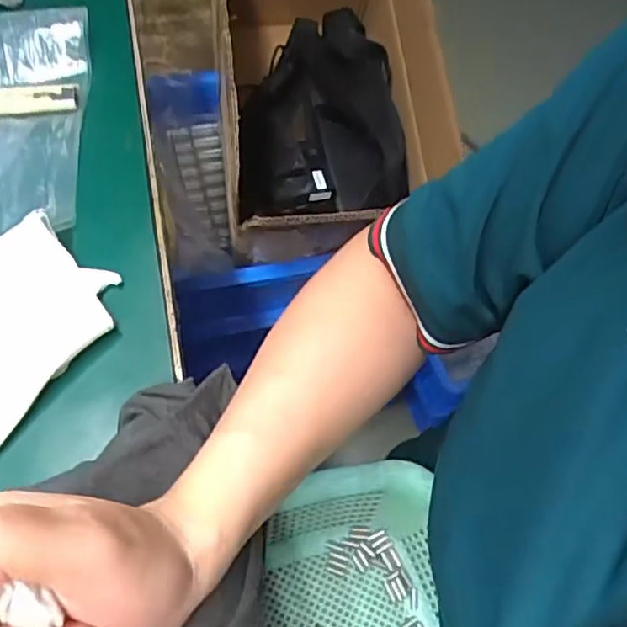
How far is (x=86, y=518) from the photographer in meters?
0.181

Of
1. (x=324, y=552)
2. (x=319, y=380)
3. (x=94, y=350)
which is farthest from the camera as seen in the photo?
(x=324, y=552)

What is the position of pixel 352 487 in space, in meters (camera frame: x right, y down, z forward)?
(0.024, 0.106, 0.368)

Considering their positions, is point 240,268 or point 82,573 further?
point 240,268

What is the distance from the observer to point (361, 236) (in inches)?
13.17

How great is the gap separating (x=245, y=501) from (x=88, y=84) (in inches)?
11.34

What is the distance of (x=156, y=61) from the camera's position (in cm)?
116.4

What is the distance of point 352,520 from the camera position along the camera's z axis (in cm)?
41.2

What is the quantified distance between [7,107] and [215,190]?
308 millimetres

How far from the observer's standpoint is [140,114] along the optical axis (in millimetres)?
383

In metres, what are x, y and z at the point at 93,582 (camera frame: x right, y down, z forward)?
(-0.064, 0.079, 0.178)

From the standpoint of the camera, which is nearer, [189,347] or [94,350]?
[94,350]

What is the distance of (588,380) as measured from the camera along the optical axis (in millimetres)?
213

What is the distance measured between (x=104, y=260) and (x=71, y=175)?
64mm

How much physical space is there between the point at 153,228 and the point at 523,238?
0.671 feet

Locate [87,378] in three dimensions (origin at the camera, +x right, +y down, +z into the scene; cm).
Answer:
(-11.5, 3.3, 31.2)

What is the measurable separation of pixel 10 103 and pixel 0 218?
80mm

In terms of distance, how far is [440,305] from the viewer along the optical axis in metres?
0.290

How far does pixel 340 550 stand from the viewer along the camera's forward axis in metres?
0.406

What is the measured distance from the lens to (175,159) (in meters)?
0.675

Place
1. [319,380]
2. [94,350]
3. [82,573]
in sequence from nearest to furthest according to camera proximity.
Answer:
[82,573] → [319,380] → [94,350]

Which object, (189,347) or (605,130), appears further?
(189,347)

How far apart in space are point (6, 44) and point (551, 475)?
395mm
